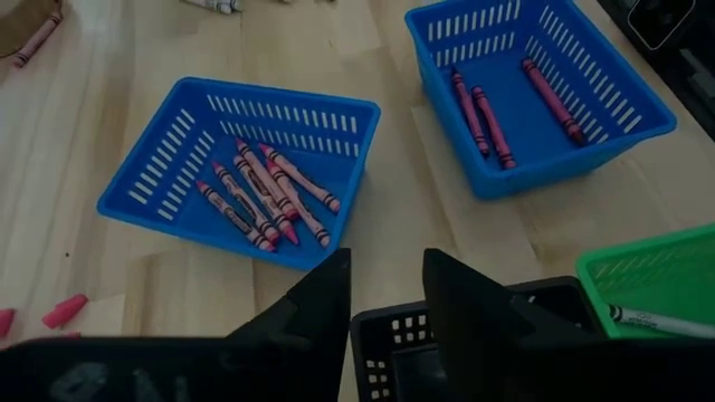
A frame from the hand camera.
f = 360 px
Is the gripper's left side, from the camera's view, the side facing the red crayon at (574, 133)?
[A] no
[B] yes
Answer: A
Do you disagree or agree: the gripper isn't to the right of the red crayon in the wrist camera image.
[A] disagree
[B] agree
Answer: B
